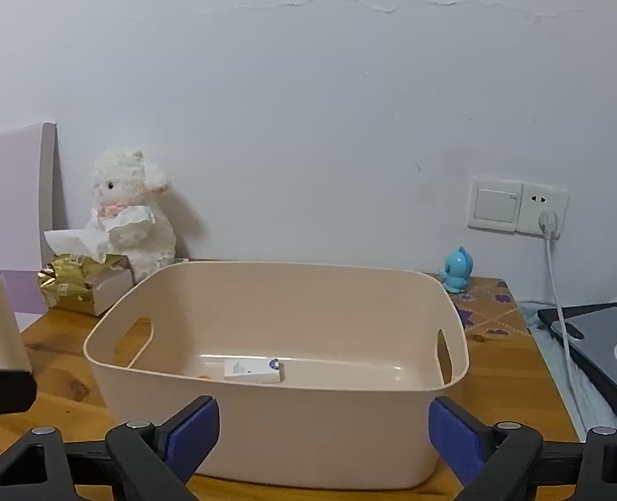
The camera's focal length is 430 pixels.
(1) The spot at <378, 379> closer than the spot at <345, 78>?
Solution: yep
(2) Less than 20 cm from the camera: is that where the spot at <525, 397> is?
Solution: nope
(3) What is the distance between the spot at <483, 134> and the spot at <544, 162>, measured point to point?
Solution: 11.7 cm
